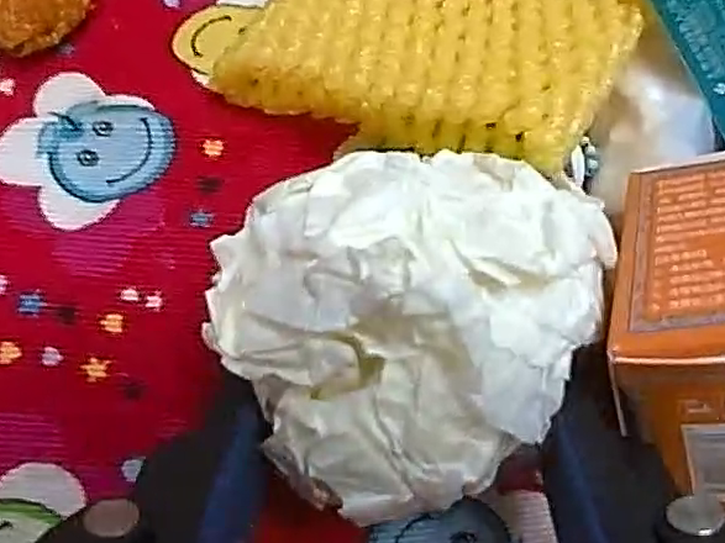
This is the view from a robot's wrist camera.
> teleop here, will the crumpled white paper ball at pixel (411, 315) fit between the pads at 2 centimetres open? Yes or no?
No.
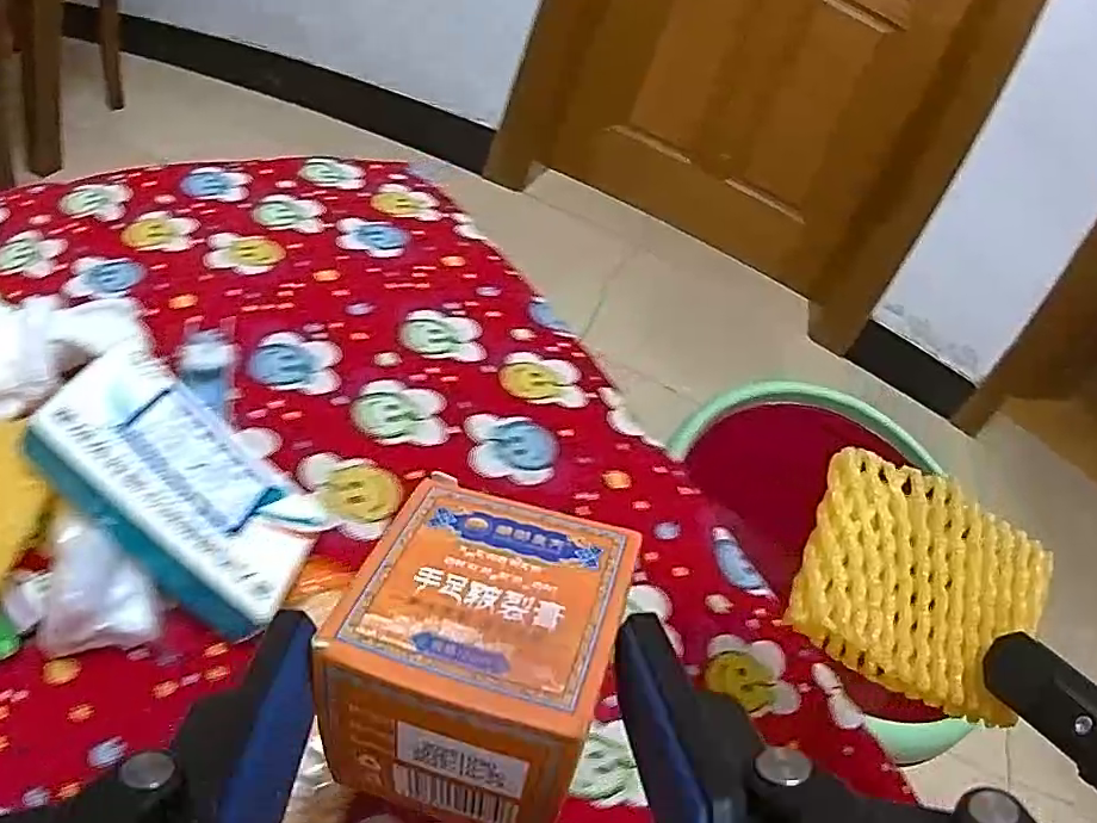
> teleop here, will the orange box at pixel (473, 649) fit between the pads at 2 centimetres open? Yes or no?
No.
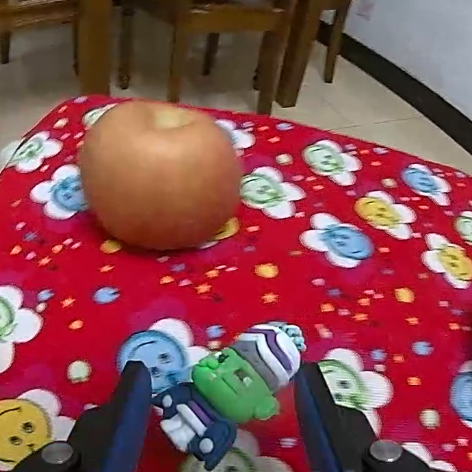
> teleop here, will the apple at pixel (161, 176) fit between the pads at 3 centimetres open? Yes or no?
No.
